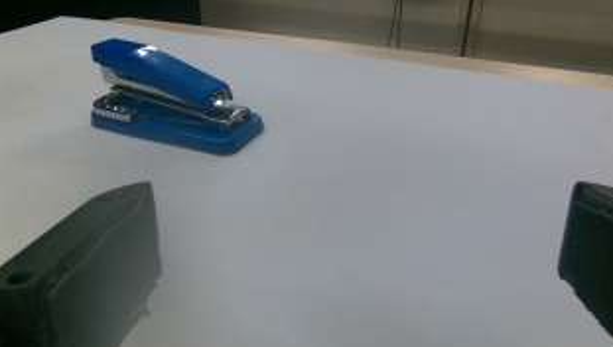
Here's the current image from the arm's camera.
The depth of the spot at (x=345, y=158) is 28 centimetres.
The camera's distance to the spot at (x=68, y=107) comes out to 37 centimetres.
The distance from the camera to the spot at (x=257, y=286) is 19 centimetres.
